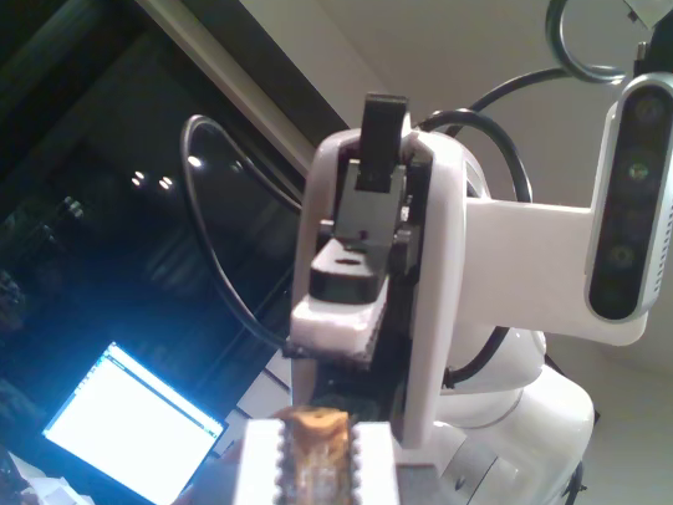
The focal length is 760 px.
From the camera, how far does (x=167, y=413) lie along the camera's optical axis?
206.1cm

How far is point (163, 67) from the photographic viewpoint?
248.1 cm

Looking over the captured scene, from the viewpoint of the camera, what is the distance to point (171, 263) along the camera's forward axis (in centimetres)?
250.2

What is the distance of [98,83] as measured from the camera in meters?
2.388

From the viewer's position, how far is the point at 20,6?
225.3 centimetres

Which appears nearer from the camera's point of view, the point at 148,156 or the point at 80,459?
the point at 80,459

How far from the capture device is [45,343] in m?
2.302

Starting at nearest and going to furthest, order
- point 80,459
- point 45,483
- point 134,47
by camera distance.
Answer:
point 45,483 → point 80,459 → point 134,47

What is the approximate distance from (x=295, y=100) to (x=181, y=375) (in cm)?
98.4

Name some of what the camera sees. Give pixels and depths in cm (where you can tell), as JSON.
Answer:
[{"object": "lit laptop", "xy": [136, 428], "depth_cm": 202.6}, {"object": "yellowish plug", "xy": [315, 453]}]

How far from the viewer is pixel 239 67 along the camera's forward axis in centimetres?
253.5

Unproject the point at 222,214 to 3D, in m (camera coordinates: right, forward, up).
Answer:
(-0.409, 2.708, 0.135)

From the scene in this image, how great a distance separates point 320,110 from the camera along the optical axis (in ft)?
8.240

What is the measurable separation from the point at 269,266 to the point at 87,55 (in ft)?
3.126

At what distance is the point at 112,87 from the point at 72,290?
25.46 inches

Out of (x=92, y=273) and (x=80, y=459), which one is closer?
(x=80, y=459)

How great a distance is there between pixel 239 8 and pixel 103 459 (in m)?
1.353

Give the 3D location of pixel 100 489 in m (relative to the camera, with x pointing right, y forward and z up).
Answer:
(-0.639, 2.054, -0.641)
